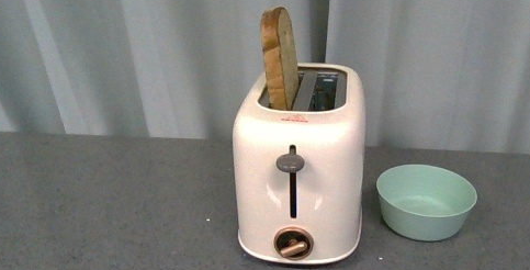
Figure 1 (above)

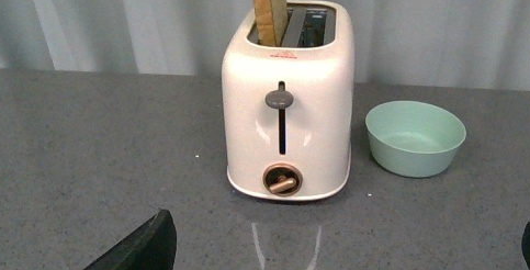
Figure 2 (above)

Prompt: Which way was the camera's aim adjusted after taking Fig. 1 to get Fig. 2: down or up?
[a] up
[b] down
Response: b

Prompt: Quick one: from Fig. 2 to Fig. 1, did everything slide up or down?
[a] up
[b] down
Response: b

